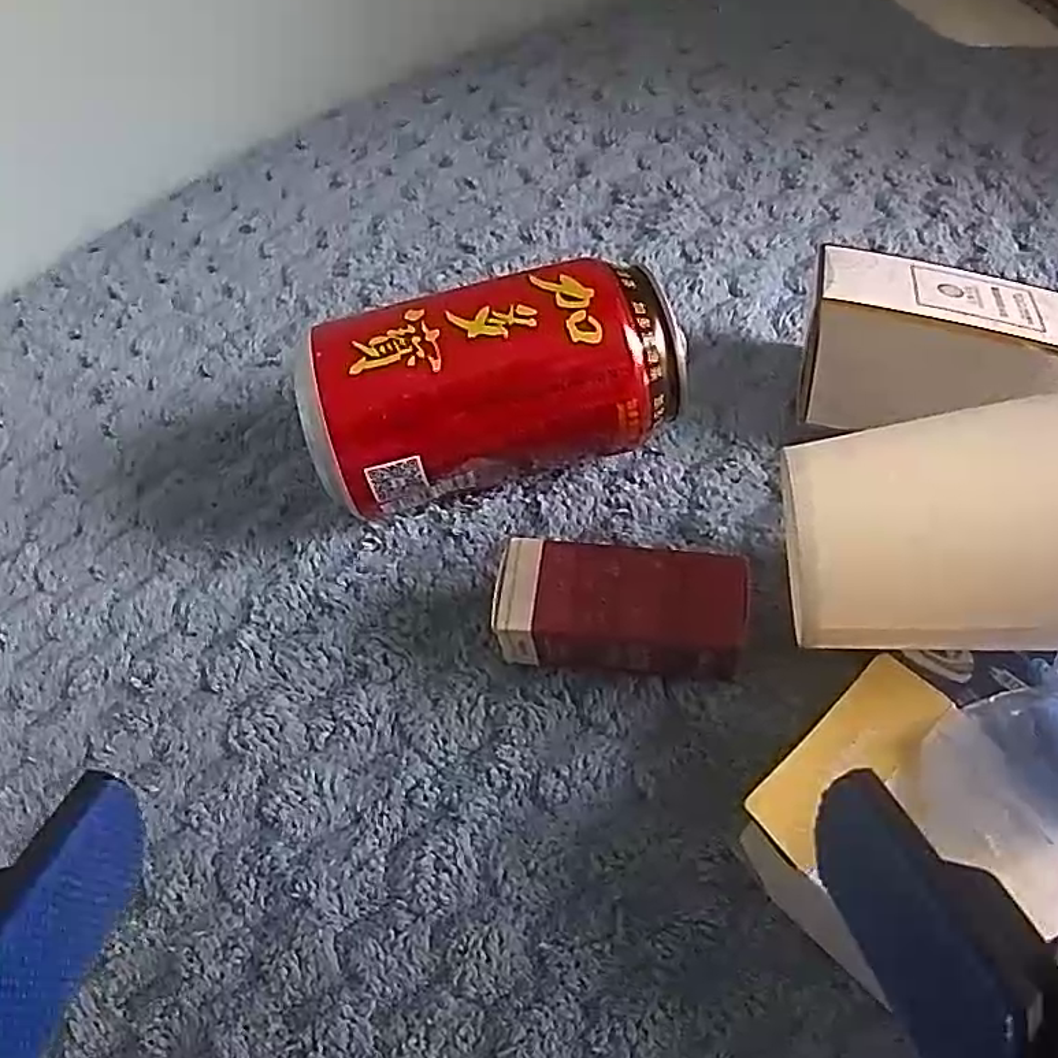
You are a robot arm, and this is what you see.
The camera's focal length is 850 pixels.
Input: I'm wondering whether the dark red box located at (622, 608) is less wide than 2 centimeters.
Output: no
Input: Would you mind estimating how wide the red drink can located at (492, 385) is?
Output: 5.9 centimeters
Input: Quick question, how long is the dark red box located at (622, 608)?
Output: 7.0 centimeters
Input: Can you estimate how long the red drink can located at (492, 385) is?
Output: 11.3 centimeters
